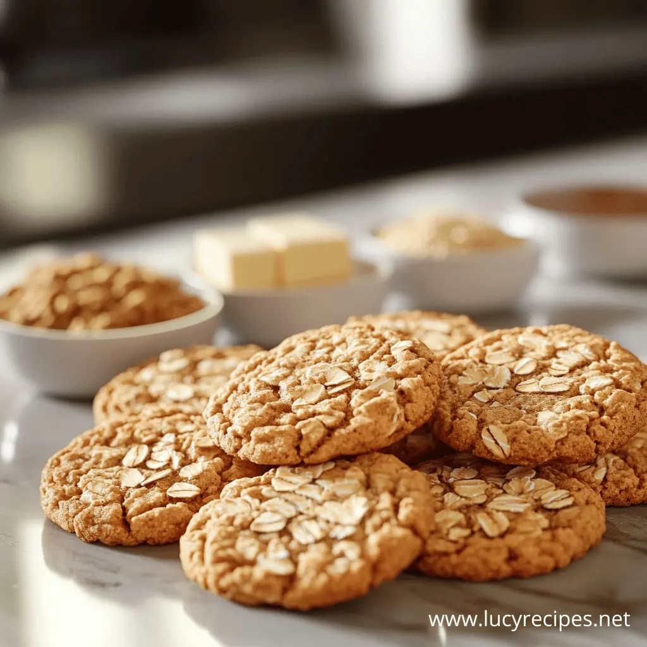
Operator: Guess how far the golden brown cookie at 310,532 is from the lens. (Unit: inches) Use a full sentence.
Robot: Seen from the camera, the golden brown cookie at 310,532 lies at a depth of 19.1 inches.
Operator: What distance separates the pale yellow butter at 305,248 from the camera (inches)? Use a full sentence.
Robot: From the viewpoint of this photo, the pale yellow butter at 305,248 is 27.0 inches away.
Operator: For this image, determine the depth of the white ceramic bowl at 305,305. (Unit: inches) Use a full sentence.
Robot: The white ceramic bowl at 305,305 has a depth from the camera of 26.6 inches.
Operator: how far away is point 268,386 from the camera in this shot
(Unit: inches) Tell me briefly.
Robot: From the lens, point 268,386 is about 20.9 inches away.
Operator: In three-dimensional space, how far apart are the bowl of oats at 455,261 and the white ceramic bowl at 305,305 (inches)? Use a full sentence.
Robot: A string stretched from the bowl of oats at 455,261 to the white ceramic bowl at 305,305 would measure 3.3 inches.
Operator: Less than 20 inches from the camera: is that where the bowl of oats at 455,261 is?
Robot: No
